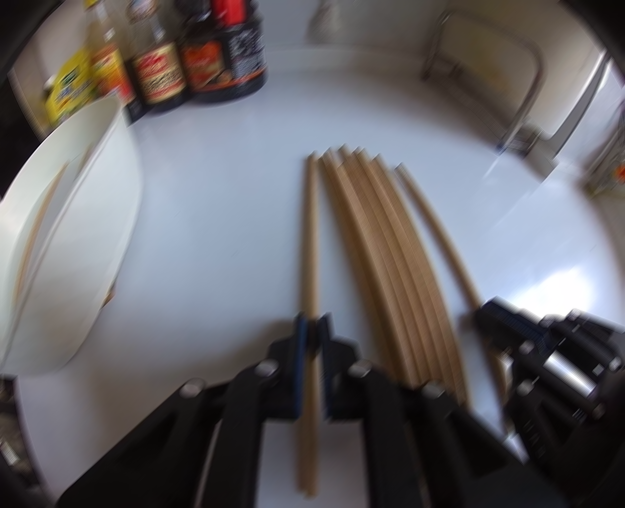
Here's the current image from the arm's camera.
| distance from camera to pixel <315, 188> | 16.8 cm. |
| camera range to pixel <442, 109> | 25.1 cm. |
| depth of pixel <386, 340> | 12.3 cm. |
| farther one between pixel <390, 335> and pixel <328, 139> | Pixel <328, 139>. |
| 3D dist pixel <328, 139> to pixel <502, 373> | 23.7 cm. |
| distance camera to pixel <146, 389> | 10.5 cm. |
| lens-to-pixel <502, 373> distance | 11.1 cm. |
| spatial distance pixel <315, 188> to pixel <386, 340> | 11.3 cm. |
